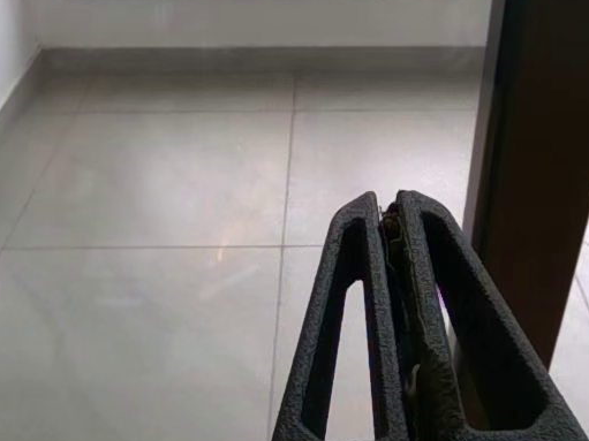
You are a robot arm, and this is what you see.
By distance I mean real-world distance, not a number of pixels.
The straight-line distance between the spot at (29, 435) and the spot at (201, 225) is 0.5 metres.
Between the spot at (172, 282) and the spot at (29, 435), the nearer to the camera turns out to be the spot at (29, 435).
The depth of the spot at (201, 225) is 1.4 metres.
